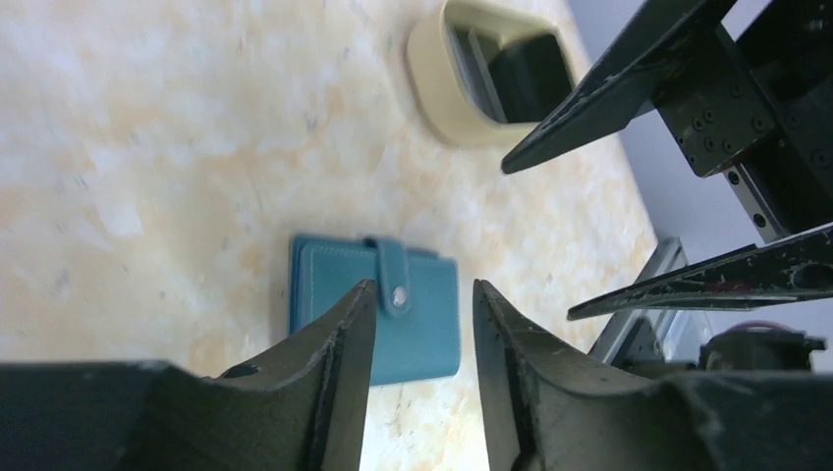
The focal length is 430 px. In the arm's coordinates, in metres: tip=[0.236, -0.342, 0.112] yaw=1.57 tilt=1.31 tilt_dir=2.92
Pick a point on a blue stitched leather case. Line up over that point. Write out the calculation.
Blue stitched leather case: pixel (334, 262)
Going straight down, the gripper lands at: (306, 323)
Offset right in the picture ≈ 0.003 m
Offset up in the picture ≈ 0.028 m
Picture right, in the arm's axes = (cos(yaw), sin(yaw)) = (cos(1.57), sin(1.57)) = (0.001, 1.000)
Picture up, in the arm's axes = (-sin(yaw), cos(yaw)) = (-1.000, 0.001)
Move = offset right · picture right + offset up · picture up = 0.003 · (0.001, 1.000) + 0.028 · (-1.000, 0.001) = (-0.028, 0.003) m
Target = tip + move = (0.236, -0.342) + (-0.028, 0.003) = (0.208, -0.339) m
Distance to move = √((-0.028)² + 0.003²) = 0.028 m
Lined up already (within 0.02 m)? 0.028 ≥ 0.02, so no
